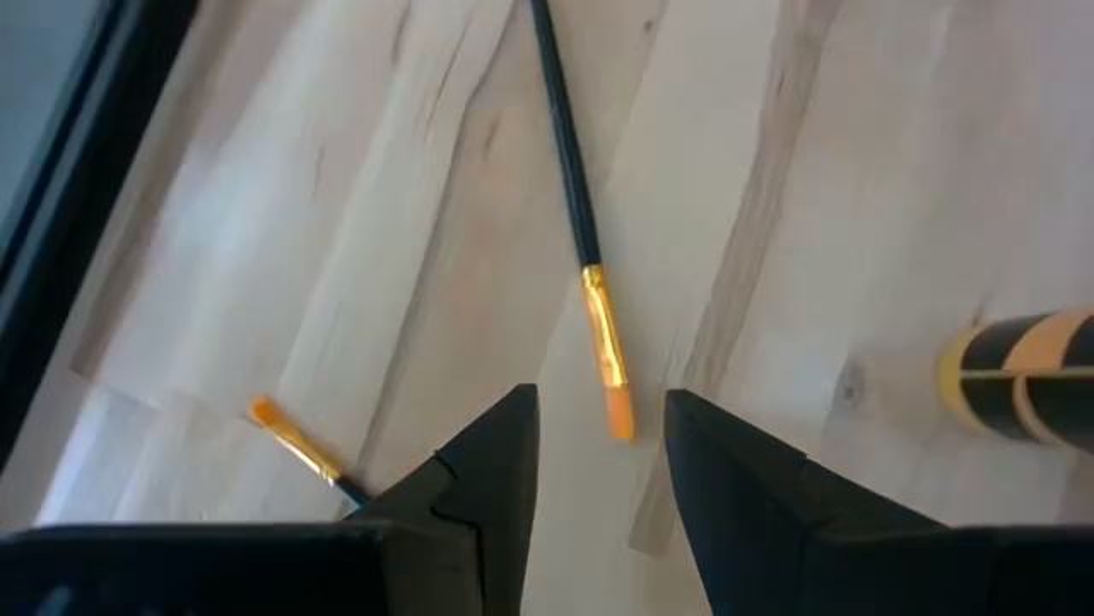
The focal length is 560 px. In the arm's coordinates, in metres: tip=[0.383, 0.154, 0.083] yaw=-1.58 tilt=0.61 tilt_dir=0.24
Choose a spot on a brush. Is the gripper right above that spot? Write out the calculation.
Brush: at (578, 231)
Spot straight below the gripper: (621, 423)
Error right in the picture ≈ -0.012 m
Error up in the picture ≈ 0.061 m
Picture right, in the arm's axes = (cos(yaw), sin(yaw)) = (cos(-1.58), sin(-1.58)) = (-0.009, -1.000)
Picture up, in the arm's axes = (-sin(yaw), cos(yaw)) = (1.000, -0.009)
Move = error right × picture right + error up × picture up = -0.012 × (-0.009, -1.000) + 0.061 × (1.000, -0.009) = (0.061, 0.011) m
Goal = tip + move = (0.383, 0.154) + (0.061, 0.011) = (0.444, 0.165) m
Length of the move = √(0.061² + 0.011²) = 0.062 m
Lined up (within 0.02 m)? 0.062 ≥ 0.02, so no
